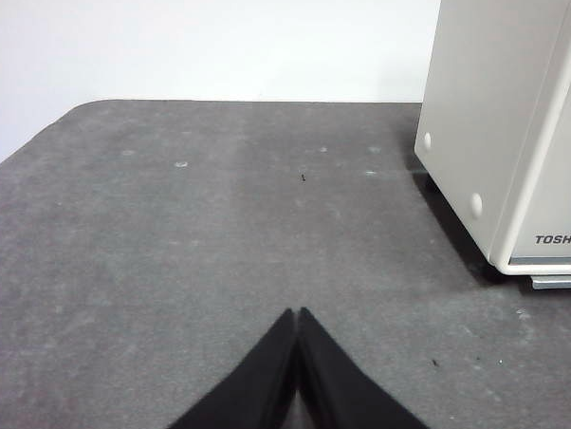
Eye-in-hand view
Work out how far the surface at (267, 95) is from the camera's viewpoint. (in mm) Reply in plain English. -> Looking through the camera, the surface at (267, 95) is about 713 mm away.
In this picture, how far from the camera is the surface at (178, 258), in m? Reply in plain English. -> The range from the camera to the surface at (178, 258) is 0.352 m.
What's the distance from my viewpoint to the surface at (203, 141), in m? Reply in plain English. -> The surface at (203, 141) sits 0.568 m from the camera.
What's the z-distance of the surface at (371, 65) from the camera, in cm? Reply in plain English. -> The surface at (371, 65) is at a depth of 69.0 cm.
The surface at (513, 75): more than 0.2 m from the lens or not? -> Yes.
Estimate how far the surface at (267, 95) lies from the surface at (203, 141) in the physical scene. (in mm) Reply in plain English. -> The Euclidean distance from the surface at (203, 141) to the surface at (267, 95) measures 194 mm.
